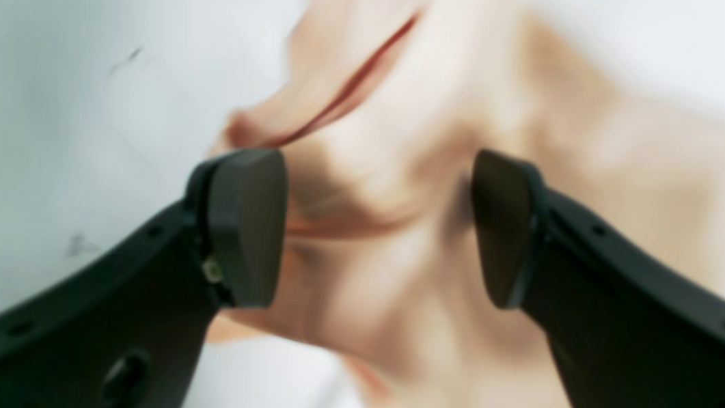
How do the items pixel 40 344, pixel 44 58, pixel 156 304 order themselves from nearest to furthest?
pixel 40 344, pixel 156 304, pixel 44 58

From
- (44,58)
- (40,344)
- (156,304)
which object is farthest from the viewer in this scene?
(44,58)

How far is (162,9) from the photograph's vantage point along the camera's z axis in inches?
9.96

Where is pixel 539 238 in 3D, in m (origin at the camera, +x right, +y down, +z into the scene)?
(0.039, 0.007, 0.080)

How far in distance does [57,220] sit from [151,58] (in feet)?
0.39

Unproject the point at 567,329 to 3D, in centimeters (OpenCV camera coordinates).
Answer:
(4.2, 2.6, 7.6)

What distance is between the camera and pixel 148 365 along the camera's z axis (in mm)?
71

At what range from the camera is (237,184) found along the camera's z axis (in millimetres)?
83

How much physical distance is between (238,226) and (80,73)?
25.8 centimetres

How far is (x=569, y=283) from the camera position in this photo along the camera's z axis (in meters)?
0.07

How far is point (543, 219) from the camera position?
0.08m

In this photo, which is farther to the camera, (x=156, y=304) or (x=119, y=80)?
(x=119, y=80)

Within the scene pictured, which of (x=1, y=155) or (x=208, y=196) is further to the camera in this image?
(x=1, y=155)

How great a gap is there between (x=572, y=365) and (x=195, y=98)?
0.24m

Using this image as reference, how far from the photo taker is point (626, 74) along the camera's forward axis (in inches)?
7.58

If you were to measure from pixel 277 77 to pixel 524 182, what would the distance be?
7.09 inches

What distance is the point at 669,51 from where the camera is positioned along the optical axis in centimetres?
19.3

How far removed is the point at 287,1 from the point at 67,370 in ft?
0.78

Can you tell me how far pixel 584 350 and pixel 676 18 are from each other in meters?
0.22

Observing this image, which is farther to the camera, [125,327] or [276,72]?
[276,72]

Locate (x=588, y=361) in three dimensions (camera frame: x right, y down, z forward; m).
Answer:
(0.044, 0.030, 0.071)

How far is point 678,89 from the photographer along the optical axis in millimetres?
187

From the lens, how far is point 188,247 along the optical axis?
0.266 feet
